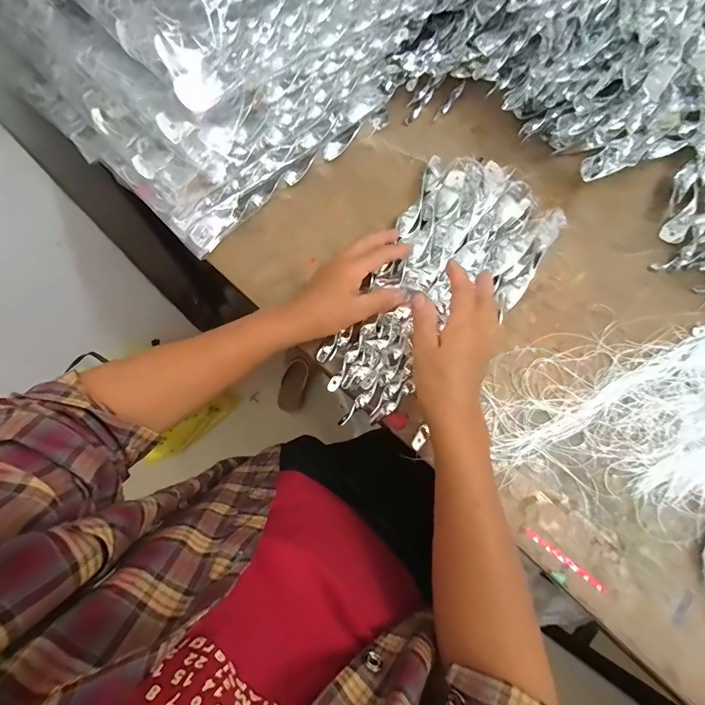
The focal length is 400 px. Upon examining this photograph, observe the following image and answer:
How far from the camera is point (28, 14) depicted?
1.292 feet

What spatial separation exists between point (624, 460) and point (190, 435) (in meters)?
0.96

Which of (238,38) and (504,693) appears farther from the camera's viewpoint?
(238,38)

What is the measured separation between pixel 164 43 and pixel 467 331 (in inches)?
12.94

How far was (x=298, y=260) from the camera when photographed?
45.5 centimetres

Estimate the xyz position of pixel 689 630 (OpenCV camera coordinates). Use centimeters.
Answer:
(29.4, 24.3, 35.2)

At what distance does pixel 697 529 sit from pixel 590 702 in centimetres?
150.5

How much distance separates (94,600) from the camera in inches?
8.47

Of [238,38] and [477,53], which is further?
[477,53]

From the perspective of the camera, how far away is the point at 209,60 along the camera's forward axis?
0.32m

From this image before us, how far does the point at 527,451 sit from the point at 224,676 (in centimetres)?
30.9

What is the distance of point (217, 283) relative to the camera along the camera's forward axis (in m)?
1.07

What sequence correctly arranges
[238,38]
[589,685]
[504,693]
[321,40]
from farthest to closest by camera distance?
[589,685]
[321,40]
[238,38]
[504,693]

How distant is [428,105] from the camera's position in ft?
1.78

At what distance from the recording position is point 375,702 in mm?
246

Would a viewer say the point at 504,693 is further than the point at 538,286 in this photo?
No

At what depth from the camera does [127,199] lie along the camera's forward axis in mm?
871

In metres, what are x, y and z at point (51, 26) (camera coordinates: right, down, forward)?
(-0.292, -0.316, 0.391)

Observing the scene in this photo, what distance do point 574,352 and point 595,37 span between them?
0.37 meters

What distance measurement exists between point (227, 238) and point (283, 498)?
0.28 metres

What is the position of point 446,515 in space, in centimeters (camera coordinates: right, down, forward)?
(7.4, 12.8, 31.6)

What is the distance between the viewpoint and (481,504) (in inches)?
11.91

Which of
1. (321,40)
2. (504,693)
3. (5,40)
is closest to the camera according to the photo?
(504,693)
